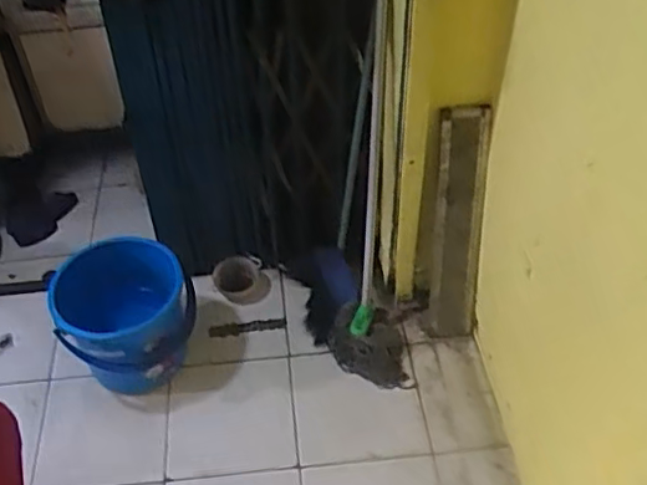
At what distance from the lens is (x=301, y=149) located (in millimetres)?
1659

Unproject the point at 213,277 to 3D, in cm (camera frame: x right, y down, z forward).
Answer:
(-27.9, 9.0, 181.2)

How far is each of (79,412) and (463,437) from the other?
877mm

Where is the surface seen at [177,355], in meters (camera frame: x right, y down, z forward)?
(-0.321, 0.247, 1.567)

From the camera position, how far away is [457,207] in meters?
1.605

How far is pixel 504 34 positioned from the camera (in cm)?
137.2

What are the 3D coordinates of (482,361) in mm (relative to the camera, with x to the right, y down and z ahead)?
(358, 269, 1646)

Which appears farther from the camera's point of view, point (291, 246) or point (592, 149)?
point (291, 246)

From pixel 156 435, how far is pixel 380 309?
603 mm

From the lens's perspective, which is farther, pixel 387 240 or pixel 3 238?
pixel 3 238

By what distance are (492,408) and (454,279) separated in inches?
12.07

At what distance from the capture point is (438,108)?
4.870 feet

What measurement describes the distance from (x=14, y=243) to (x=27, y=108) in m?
0.378

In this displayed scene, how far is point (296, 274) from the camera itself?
6.021 ft

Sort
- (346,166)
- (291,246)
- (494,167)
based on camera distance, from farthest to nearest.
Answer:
(291,246), (346,166), (494,167)

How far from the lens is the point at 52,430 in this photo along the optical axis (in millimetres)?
1634

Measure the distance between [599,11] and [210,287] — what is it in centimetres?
108.2

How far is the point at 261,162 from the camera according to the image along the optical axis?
171.7 centimetres

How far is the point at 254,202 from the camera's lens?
181.7 centimetres

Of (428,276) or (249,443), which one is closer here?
(249,443)

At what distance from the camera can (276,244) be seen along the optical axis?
184.3 cm

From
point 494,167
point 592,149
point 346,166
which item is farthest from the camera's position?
point 346,166

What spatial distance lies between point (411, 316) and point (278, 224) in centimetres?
40.9
